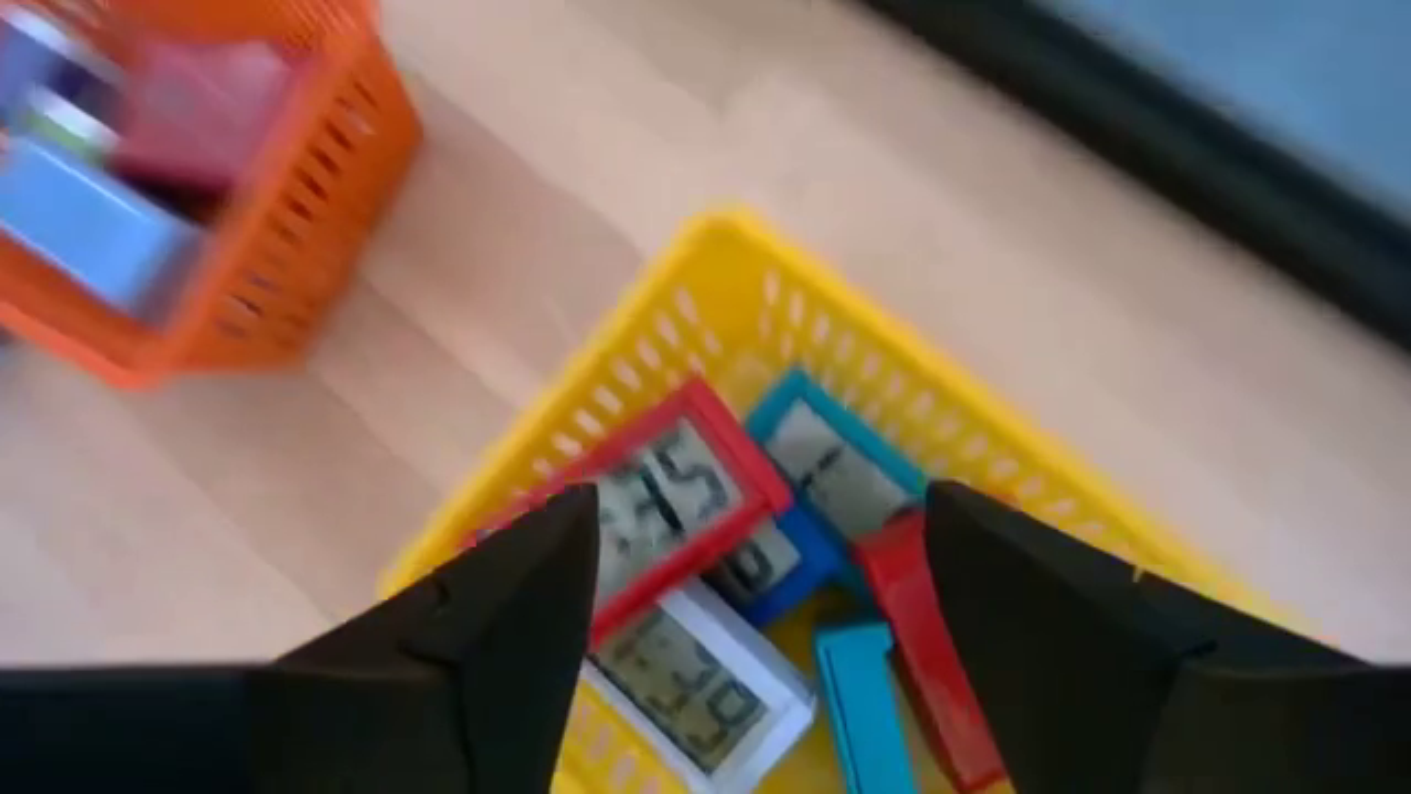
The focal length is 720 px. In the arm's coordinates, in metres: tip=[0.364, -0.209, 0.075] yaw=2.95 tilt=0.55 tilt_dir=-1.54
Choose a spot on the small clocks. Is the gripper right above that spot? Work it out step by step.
Small clocks: pixel (686, 497)
Going straight down, the gripper lands at: (779, 516)
Gap right in the image ≈ -0.020 m
Gap up in the image ≈ 0.004 m
Image right, in the arm's axes = (cos(yaw), sin(yaw)) = (cos(2.95), sin(2.95)) = (-0.982, 0.190)
Image up, in the arm's axes = (-sin(yaw), cos(yaw)) = (-0.190, -0.982)
Move = gap right × image right + gap up × image up = -0.020 × (-0.982, 0.190) + 0.004 × (-0.190, -0.982) = (0.019, -0.008) m
Target = tip + move = (0.364, -0.209) + (0.019, -0.008) = (0.383, -0.217) m
Length of the move = √(0.019² + (-0.008)²) = 0.021 m
Lined up (within 0.02 m)? 0.021 ≥ 0.02, so no
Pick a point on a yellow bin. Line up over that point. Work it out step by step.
Yellow bin: pixel (728, 274)
Going straight down, the gripper lands at: (779, 516)
Gap right in the image ≈ -0.012 m
Gap up in the image ≈ 0.055 m
Image right, in the arm's axes = (cos(yaw), sin(yaw)) = (cos(2.95), sin(2.95)) = (-0.982, 0.190)
Image up, in the arm's axes = (-sin(yaw), cos(yaw)) = (-0.190, -0.982)
Move = gap right × image right + gap up × image up = -0.012 × (-0.982, 0.190) + 0.055 × (-0.190, -0.982) = (0.001, -0.056) m
Target = tip + move = (0.364, -0.209) + (0.001, -0.056) = (0.365, -0.265) m
Length of the move = √(0.001² + (-0.056)²) = 0.056 m
Already lined up (within 0.02 m)? 0.056 ≥ 0.02, so no
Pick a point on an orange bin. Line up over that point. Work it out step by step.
Orange bin: pixel (210, 186)
Going straight down, the gripper lands at: (779, 516)
Gap right in the image ≈ -0.162 m
Gap up in the image ≈ 0.093 m
Image right, in the arm's axes = (cos(yaw), sin(yaw)) = (cos(2.95), sin(2.95)) = (-0.982, 0.190)
Image up, in the arm's axes = (-sin(yaw), cos(yaw)) = (-0.190, -0.982)
Move = gap right × image right + gap up × image up = -0.162 × (-0.982, 0.190) + 0.093 × (-0.190, -0.982) = (0.141, -0.122) m
Target = tip + move = (0.364, -0.209) + (0.141, -0.122) = (0.505, -0.331) m
Length of the move = √(0.141² + (-0.122)²) = 0.186 m
Already lined up (within 0.02 m)? 0.186 ≥ 0.02, so no
